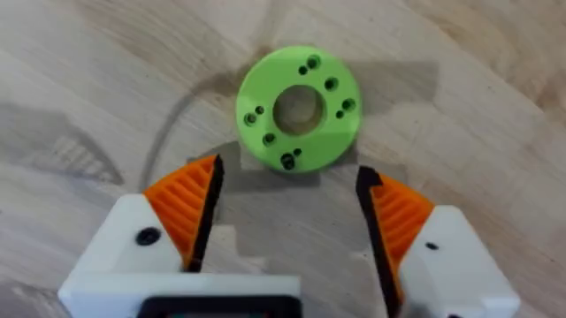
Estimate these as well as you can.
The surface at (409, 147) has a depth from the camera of 254 mm.
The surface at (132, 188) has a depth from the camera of 248 mm.
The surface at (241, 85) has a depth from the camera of 220 mm.
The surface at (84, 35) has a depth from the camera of 224 mm.
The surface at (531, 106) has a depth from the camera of 253 mm.
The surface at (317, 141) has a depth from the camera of 229 mm.
